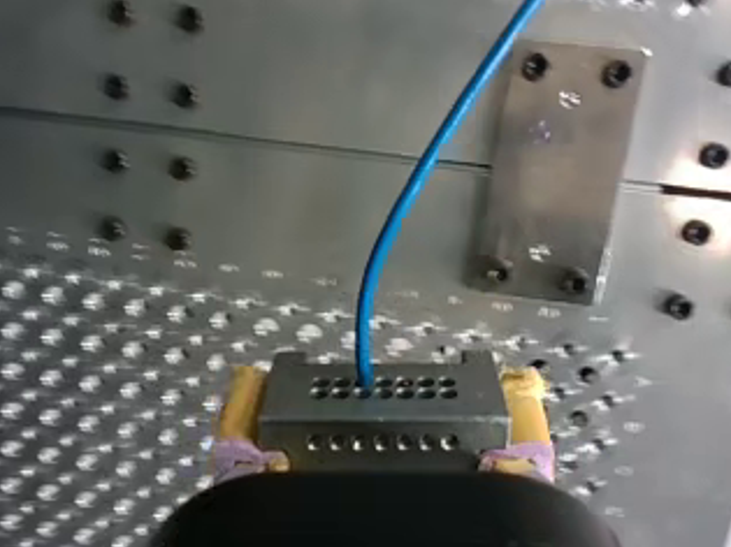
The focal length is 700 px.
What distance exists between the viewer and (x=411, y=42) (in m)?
0.279

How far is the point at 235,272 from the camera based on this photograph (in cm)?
30.8

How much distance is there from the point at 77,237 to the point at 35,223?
0.067ft

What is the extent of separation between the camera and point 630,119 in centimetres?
26.6

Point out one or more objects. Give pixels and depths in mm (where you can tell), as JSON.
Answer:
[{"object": "blue cable", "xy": [400, 212]}, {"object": "small screwed-on metal plate", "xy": [558, 170], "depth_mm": 274}, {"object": "grey connector block", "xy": [379, 404]}]

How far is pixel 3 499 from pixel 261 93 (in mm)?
238

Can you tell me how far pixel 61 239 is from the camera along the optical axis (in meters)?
0.318

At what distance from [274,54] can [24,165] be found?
0.124 metres

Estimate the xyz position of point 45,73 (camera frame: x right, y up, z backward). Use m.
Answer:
(-0.137, 0.086, -0.306)

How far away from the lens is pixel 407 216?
29.1cm

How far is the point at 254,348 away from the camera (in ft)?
1.027

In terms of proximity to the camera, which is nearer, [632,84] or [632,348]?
[632,84]

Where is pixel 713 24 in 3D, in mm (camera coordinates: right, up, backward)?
(129, 92, -261)

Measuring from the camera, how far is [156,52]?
296mm

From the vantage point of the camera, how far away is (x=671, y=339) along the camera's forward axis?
283mm

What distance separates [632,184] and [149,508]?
10.37 inches

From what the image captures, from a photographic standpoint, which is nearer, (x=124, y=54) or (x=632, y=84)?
(x=632, y=84)
